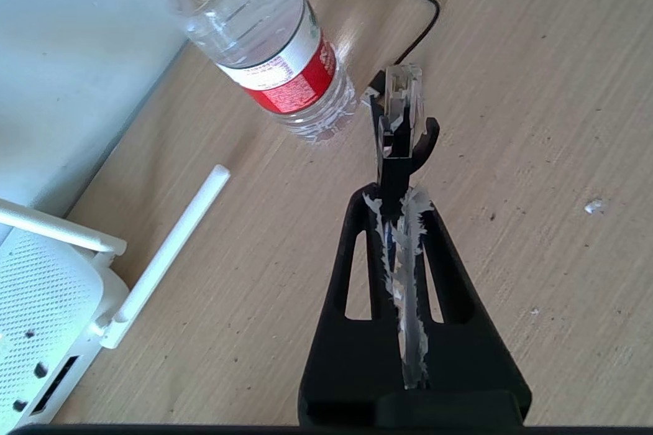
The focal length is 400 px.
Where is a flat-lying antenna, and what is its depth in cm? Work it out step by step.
Location: (165, 254)
Edges: (103, 347), (226, 169)
Size in pixels = √((226 - 103)² + (347 - 169)²) = 216 px
Actual size ≈ 17.6 cm
Depth = focal length × actual size / size in pixels = 400 × 17.6 / 216 = 32.6 cm
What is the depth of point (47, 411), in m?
0.330
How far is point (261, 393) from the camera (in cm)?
29.8
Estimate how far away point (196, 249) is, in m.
0.337
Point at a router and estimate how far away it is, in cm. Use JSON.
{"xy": [12, 335], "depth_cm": 33.2}
